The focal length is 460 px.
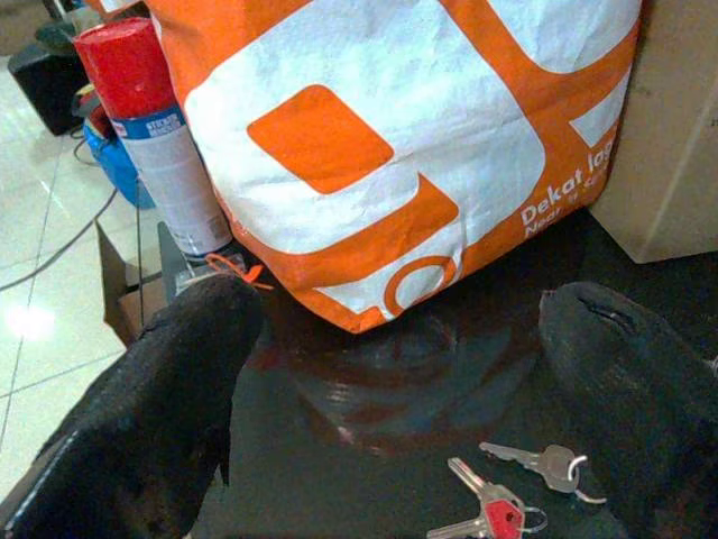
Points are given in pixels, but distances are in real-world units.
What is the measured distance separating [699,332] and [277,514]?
11.73 inches

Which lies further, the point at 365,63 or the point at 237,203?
the point at 237,203

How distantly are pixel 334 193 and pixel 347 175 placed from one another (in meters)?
0.013

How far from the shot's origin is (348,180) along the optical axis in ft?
0.834

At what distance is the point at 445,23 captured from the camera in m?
0.218

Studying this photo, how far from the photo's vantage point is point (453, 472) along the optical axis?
0.264 m

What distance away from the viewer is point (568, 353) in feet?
0.276

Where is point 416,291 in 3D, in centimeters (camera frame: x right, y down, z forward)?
(3.7, 1.5, 32.3)

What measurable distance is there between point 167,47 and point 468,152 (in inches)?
6.97

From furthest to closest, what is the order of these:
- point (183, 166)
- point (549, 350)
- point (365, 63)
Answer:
point (183, 166) → point (365, 63) → point (549, 350)

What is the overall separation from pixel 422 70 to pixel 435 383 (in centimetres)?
19.4

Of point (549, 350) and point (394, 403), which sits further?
point (394, 403)

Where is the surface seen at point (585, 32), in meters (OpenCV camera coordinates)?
(0.121, -0.131, 0.248)

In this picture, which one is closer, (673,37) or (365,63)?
(365,63)

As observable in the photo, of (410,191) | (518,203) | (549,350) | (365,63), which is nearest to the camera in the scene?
(549,350)

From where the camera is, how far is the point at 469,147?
0.263 m

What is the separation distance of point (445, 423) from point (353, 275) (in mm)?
110

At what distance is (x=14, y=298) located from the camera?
1.039m

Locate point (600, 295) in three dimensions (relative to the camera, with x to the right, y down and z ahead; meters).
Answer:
(0.043, 0.005, 0.082)

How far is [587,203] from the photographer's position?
1.201ft

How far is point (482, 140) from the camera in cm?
26.3

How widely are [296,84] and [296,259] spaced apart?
0.371 feet

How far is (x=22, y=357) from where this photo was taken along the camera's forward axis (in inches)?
36.89
